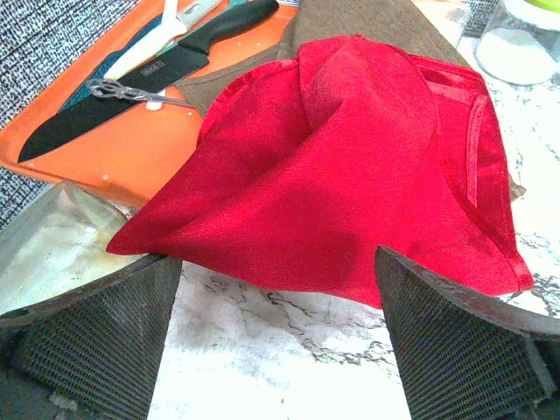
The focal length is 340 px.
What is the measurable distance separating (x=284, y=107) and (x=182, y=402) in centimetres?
18.0

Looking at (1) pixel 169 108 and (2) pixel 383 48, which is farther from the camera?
(1) pixel 169 108

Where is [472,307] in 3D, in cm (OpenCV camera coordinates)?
(4.6, 2.3, 8.2)

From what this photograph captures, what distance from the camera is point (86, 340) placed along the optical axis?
7.9cm

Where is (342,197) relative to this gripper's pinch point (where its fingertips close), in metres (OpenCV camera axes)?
(0.036, -0.025, 0.011)

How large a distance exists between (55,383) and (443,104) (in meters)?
0.298

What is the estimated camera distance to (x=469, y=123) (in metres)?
0.276

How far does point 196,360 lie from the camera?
0.197 metres

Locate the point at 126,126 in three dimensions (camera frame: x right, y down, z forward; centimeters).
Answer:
(-13.4, -7.4, 29.8)

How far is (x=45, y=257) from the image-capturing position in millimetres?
205

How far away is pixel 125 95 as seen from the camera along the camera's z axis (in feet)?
1.016

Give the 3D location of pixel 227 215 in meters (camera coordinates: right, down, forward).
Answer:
(-0.022, 0.002, 0.142)

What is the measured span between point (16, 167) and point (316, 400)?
0.277m

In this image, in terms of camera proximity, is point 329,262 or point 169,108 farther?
point 169,108

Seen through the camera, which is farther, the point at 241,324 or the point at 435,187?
the point at 435,187

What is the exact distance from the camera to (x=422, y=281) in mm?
100

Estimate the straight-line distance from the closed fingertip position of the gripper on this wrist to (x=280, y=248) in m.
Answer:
0.009

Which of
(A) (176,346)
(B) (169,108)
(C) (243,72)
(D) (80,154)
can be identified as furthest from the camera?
(C) (243,72)

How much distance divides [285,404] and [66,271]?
0.513 ft

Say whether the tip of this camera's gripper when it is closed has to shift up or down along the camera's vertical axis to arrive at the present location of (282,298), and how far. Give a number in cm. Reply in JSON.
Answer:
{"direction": "down", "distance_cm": 3.8}

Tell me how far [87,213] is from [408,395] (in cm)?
19.3

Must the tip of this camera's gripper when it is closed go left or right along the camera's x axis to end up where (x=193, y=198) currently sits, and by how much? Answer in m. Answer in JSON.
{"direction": "left", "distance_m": 0.034}

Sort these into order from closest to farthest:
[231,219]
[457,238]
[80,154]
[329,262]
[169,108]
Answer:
[231,219] < [329,262] < [457,238] < [80,154] < [169,108]

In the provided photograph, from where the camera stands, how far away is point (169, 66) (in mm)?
337

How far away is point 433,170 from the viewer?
0.822 feet

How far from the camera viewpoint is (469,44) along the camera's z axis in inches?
15.24

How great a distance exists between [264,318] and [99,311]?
138 mm
